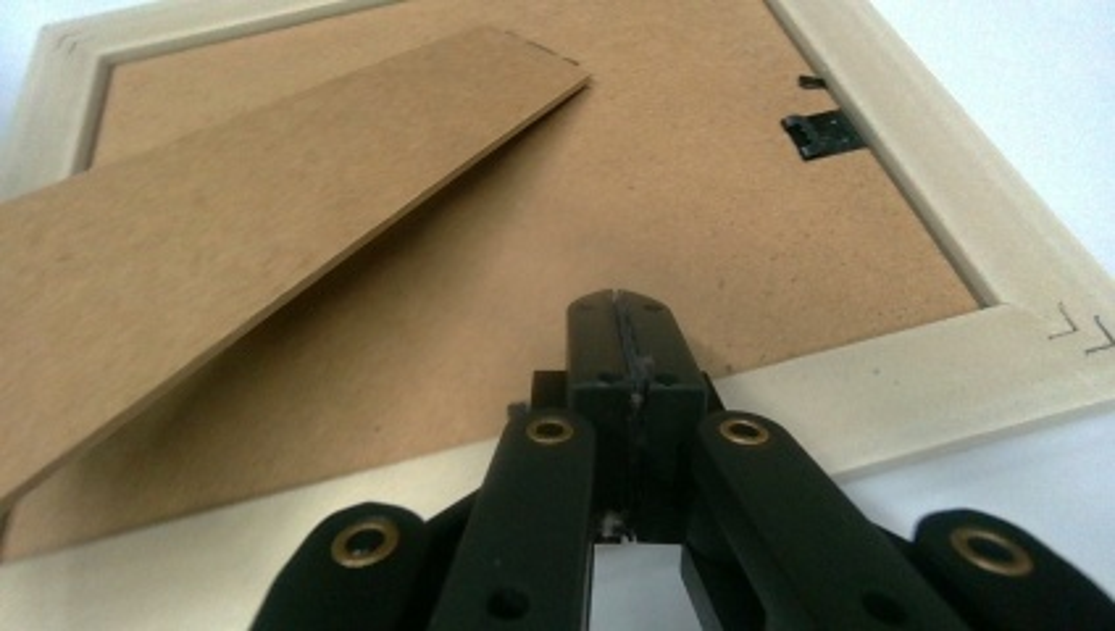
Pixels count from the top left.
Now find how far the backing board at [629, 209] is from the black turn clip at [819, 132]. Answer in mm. 63 millimeters.
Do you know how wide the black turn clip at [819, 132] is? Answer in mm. 19 millimeters.
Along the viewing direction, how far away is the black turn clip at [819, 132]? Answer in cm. 16.7 centimeters.
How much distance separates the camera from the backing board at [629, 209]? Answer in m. 0.158 meters.
